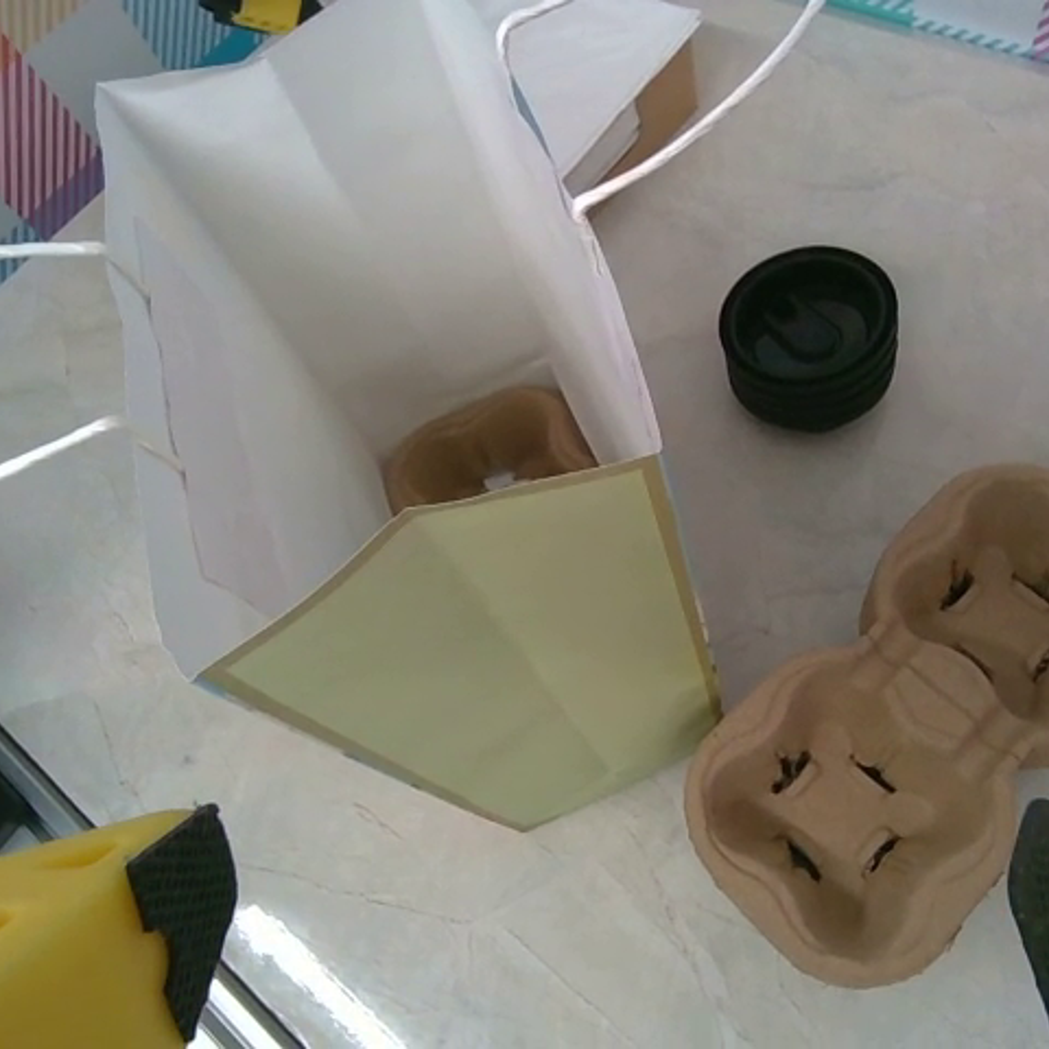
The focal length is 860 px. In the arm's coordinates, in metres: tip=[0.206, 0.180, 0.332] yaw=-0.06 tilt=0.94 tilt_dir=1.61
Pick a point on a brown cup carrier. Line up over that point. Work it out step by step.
Brown cup carrier: at (945, 700)
Going straight down, the gripper lands at: (715, 938)
Error right in the image ≈ 0.093 m
Error up in the image ≈ 0.077 m
Image right, in the arm's axes = (cos(yaw), sin(yaw)) = (cos(-0.06), sin(-0.06)) = (0.998, -0.060)
Image up, in the arm's axes = (-sin(yaw), cos(yaw)) = (0.060, 0.998)
Move = error right × image right + error up × image up = 0.093 × (0.998, -0.060) + 0.077 × (0.060, 0.998) = (0.097, 0.071) m
Target = tip + move = (0.206, 0.180) + (0.097, 0.071) = (0.303, 0.251) m
Distance to move = √(0.097² + 0.071²) = 0.120 m
Lined up before the move (within 0.02 m)? 0.120 ≥ 0.02, so no
